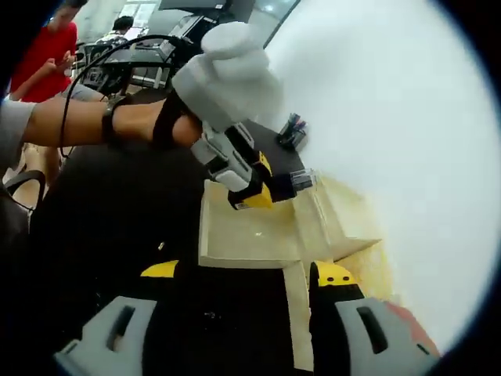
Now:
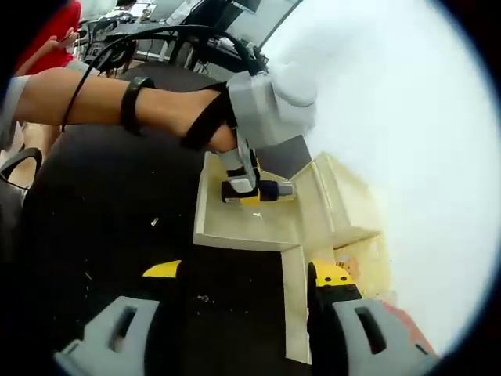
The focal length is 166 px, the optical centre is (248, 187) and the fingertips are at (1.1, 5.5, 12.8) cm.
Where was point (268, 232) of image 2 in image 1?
[269, 250]
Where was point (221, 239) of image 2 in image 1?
[225, 260]
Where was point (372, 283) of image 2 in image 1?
[373, 289]
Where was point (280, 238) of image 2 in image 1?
[281, 255]
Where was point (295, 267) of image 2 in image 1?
[297, 282]
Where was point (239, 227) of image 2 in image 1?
[241, 247]
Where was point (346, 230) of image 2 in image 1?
[344, 242]
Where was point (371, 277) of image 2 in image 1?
[372, 284]
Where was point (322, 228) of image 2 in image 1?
[319, 242]
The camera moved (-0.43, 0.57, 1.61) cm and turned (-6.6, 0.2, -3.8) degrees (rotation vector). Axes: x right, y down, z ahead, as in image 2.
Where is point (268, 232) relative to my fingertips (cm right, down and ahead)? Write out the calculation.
Match in image 1: (269, 250)
Lens distortion: small
With the camera's turn undone = (269, 250) rotated by (6.6, -0.2, 3.8) degrees = (264, 230)
Shift in x = 264 - 268 = -4 px, too small to triangulate
Depth ≈ 28.1 cm
Right of the camera ≈ 3.6 cm
Down from the camera ≈ 7.8 cm
Offset = (right, down, depth) - fingertips = (3.6, 7.8, 28.1) - (1.1, 5.5, 12.8) = (2.5, 2.3, 15.3) cm
Would closing now pinch that exact spot? no
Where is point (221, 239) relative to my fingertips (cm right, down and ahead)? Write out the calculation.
Match in image 1: (225, 260)
Lens distortion: small
With the camera's turn undone = (225, 260) rotated by (6.6, -0.2, 3.8) degrees = (221, 237)
Shift in y = 237 - 239 = -2 px, too small to triangulate
Depth ≈ 19.4 cm
Right of the camera ≈ -3.3 cm
Down from the camera ≈ 6.3 cm
Offset = (right, down, depth) - fingertips = (-3.3, 6.3, 19.4) - (1.1, 5.5, 12.8) = (-4.4, 0.8, 6.6) cm
Would closing now pinch that exact spot? no
